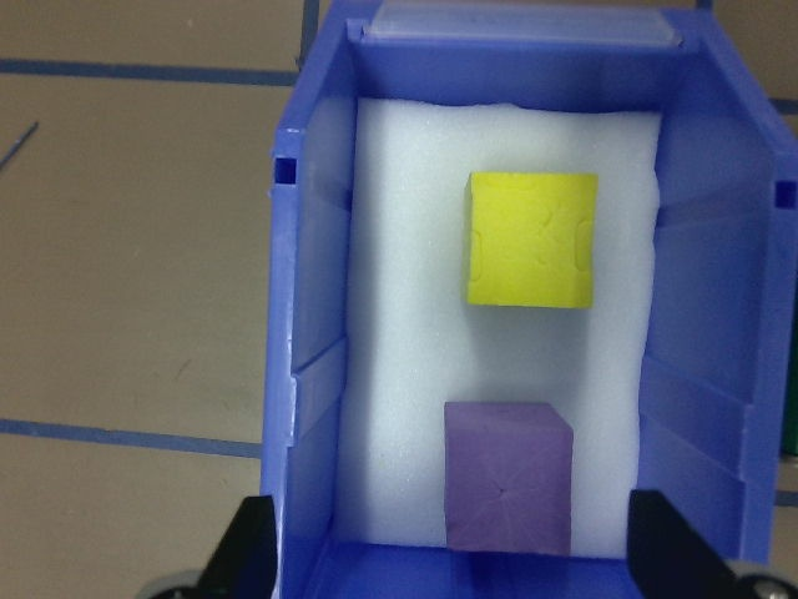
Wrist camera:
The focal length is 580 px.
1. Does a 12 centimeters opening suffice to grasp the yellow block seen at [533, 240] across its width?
Yep.
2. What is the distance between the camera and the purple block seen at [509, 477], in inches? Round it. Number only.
11
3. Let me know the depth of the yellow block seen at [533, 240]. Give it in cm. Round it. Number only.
27
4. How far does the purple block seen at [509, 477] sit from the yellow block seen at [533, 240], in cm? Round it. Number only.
11
